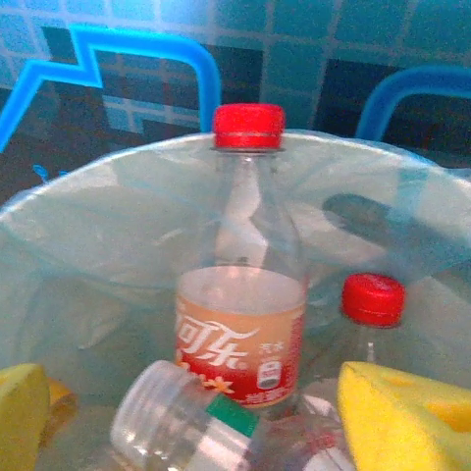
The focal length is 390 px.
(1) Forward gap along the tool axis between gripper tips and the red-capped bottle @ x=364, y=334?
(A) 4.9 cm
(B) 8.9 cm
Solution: (B)
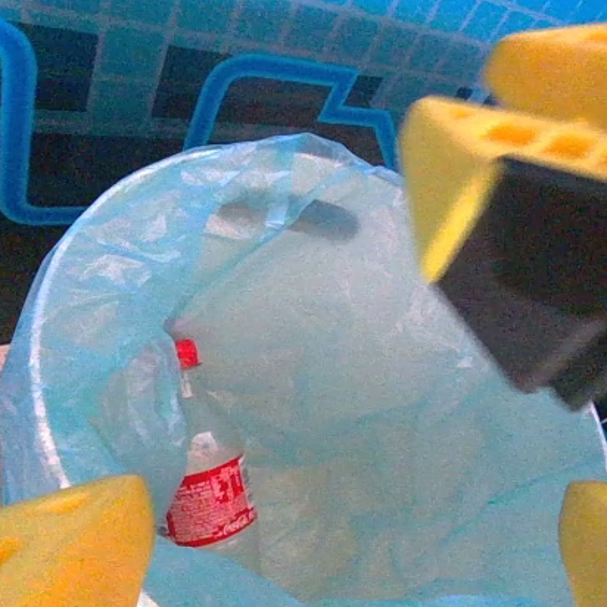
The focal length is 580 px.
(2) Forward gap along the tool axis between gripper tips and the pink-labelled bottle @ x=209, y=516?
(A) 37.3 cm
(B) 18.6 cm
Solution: (B)
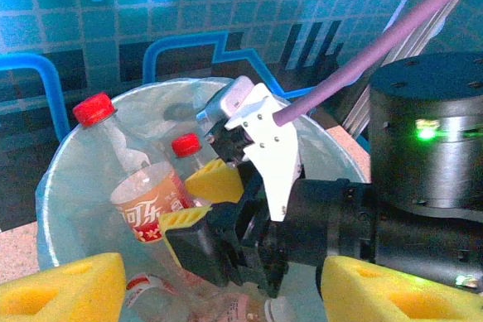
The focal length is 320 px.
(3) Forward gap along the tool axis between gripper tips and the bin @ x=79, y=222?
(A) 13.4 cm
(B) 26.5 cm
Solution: (A)
